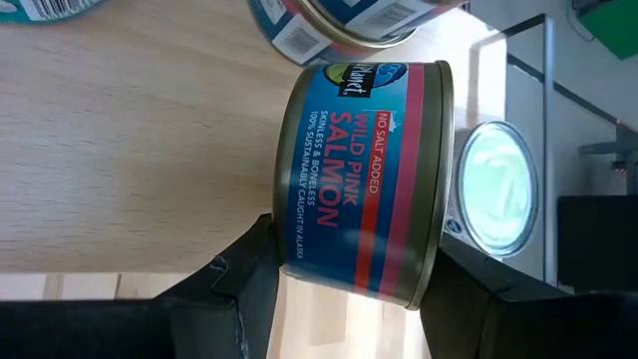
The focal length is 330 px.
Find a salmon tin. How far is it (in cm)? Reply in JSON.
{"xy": [368, 177], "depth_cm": 8.2}
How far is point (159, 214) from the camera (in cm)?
14.0
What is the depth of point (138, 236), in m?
0.14
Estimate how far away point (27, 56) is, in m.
0.12
